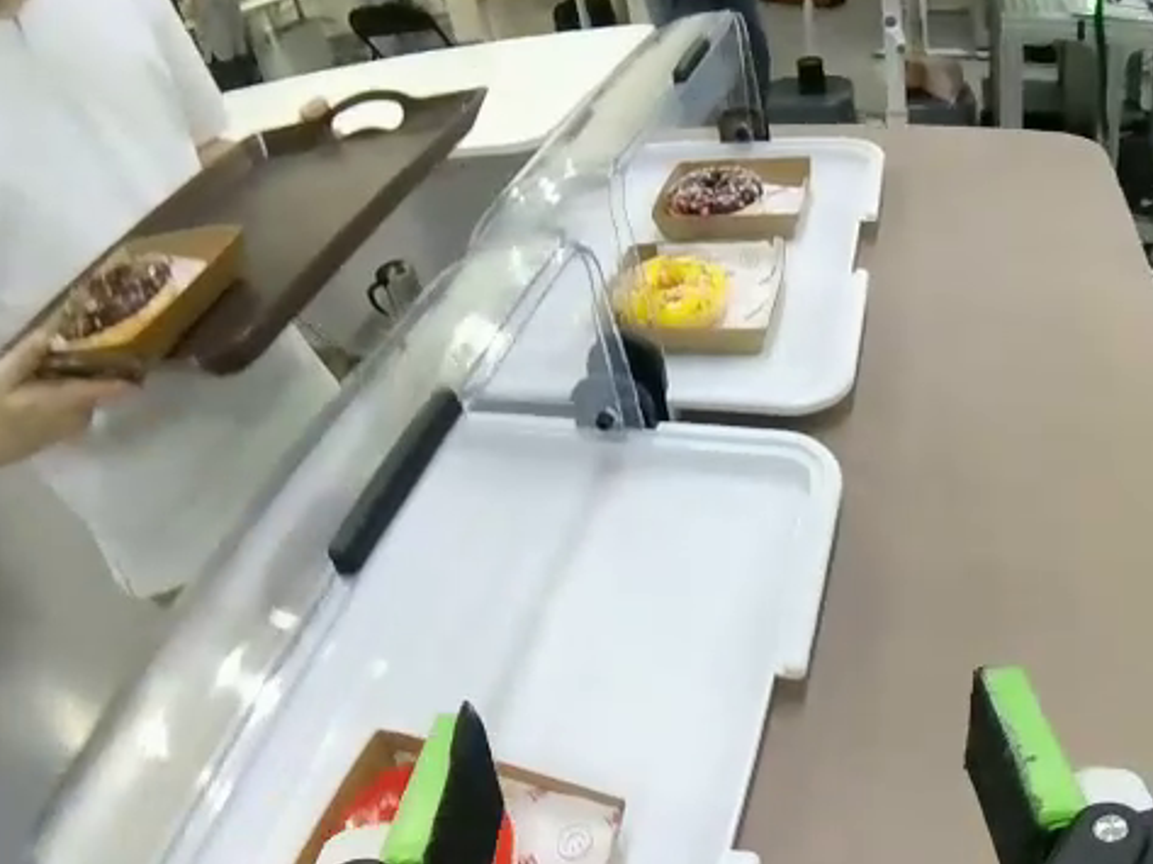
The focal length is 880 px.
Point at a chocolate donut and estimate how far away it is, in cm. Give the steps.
Location: (713, 191)
Edges: (675, 191), (762, 191)
Apparent size = 762 - 675 = 87 px
Real size ≈ 8.4 cm
Distance from the camera = focal length · real size / apparent size = 880 · 8.4 / 87 = 85.0 cm
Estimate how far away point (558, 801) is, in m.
0.404
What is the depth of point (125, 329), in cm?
46.6
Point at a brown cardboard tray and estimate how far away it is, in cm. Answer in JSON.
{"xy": [735, 337], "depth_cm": 65.6}
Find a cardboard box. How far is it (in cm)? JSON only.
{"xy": [752, 222], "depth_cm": 78.5}
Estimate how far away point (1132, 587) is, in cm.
46.0
